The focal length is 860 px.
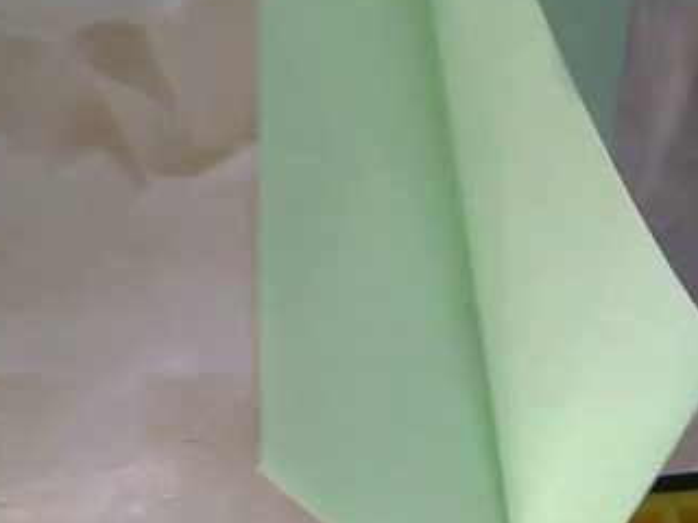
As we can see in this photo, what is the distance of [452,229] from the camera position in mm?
164

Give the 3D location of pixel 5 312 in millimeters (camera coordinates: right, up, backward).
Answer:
(-42, -6, -106)

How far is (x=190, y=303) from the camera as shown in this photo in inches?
4.94

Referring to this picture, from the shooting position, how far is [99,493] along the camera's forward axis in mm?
120

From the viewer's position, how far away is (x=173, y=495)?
0.425 feet

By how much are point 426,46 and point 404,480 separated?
0.272ft

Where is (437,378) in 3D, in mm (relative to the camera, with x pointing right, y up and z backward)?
(18, -23, -170)

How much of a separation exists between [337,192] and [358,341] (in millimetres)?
28

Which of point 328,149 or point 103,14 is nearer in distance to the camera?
point 103,14

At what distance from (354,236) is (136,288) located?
4.2cm

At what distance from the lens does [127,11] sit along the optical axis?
111 millimetres

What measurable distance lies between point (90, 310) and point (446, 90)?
0.075m

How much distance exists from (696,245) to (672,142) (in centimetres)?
3.9

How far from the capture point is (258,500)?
0.142 metres

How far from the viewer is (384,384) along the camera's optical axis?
6.26 inches

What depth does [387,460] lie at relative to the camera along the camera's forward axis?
164mm

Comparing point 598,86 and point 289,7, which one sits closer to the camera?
point 289,7

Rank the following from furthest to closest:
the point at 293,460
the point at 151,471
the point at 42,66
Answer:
the point at 293,460 → the point at 151,471 → the point at 42,66

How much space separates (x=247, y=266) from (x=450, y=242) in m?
0.048

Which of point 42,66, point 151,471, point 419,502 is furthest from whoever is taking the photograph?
point 419,502

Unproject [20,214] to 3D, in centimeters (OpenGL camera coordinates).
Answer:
(-4.0, 0.6, -10.6)

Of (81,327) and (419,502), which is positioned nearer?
(81,327)

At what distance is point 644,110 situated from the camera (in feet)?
0.681
